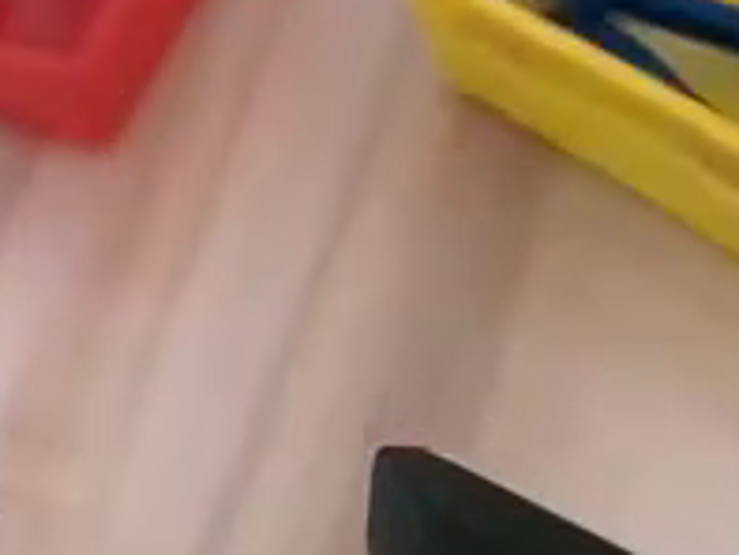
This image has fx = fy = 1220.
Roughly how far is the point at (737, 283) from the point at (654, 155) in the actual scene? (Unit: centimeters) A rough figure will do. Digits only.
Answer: 4
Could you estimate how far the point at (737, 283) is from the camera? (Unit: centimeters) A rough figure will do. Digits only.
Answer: 32
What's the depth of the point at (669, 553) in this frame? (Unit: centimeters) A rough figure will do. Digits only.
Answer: 29
